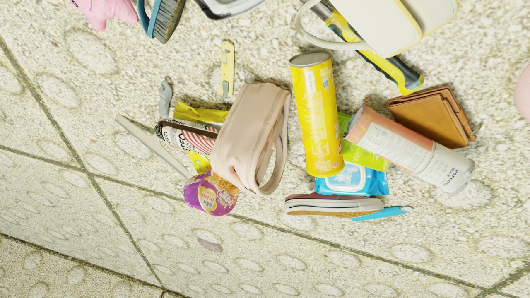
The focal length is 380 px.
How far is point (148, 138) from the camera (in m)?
0.868
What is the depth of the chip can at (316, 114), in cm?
65.7
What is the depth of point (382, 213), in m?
0.934
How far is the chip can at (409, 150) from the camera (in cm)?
66.0
